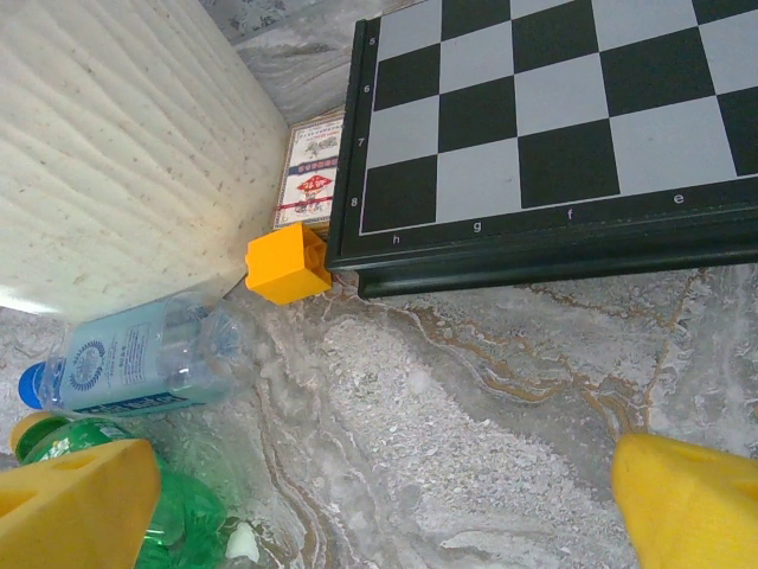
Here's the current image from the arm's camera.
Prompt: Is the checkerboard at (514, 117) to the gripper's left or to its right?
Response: Right

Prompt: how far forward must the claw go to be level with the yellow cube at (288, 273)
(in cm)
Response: 16.8 centimeters

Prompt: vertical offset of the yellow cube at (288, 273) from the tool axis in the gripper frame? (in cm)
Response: Down: 3.2 centimeters

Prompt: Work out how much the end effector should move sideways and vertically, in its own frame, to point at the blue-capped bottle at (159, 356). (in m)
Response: Left: 0.115 meters; down: 0.063 meters

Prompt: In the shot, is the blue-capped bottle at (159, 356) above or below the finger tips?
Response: Above

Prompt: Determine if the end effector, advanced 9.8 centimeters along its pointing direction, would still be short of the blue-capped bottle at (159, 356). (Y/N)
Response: Y

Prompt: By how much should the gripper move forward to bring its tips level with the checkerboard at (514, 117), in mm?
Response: 167 millimeters

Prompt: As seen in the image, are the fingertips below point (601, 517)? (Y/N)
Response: N

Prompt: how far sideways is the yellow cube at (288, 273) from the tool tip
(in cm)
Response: Left: 5.2 centimeters

